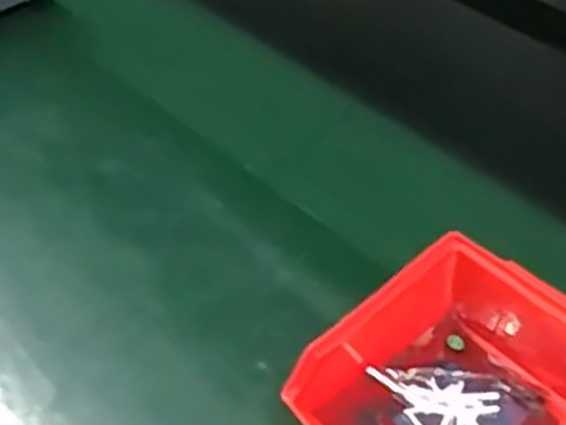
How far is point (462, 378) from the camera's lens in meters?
0.50

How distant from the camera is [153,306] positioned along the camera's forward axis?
556mm

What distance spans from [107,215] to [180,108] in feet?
0.39

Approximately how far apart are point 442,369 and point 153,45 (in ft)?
1.30

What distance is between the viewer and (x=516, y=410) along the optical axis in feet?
1.59

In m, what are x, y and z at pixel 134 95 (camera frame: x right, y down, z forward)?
(-0.116, -0.091, 0.680)

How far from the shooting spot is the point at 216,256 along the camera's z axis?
1.896 ft

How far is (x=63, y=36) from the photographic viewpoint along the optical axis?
0.72 metres

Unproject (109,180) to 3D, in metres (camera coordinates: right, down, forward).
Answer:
(-0.124, -0.024, 0.631)

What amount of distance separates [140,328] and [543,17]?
904 mm

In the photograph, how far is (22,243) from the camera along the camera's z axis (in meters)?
0.60

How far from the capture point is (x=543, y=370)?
1.631 feet

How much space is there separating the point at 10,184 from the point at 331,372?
0.977ft

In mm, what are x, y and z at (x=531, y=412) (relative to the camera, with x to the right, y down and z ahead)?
(132, 105, 485)

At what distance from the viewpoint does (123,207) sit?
2.003 feet

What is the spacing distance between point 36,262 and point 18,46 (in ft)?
0.78

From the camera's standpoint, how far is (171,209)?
61.0 cm
